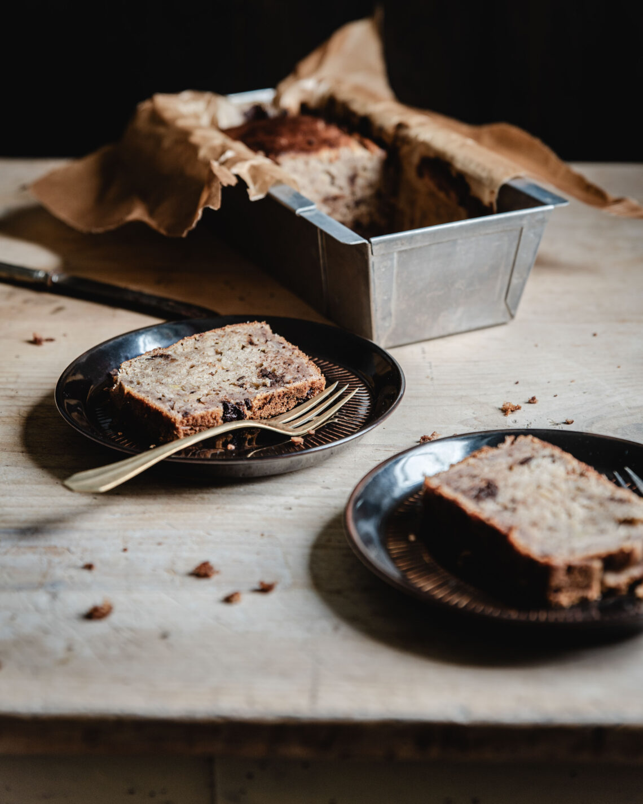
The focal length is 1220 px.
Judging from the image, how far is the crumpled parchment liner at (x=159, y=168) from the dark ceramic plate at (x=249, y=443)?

29.9cm.

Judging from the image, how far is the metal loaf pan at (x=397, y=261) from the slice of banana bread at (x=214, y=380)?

12.8cm.

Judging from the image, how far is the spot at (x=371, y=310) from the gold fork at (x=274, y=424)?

12.5cm.

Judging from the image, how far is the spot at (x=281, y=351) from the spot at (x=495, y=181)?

19.8cm.

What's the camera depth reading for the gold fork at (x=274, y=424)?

57.0cm.

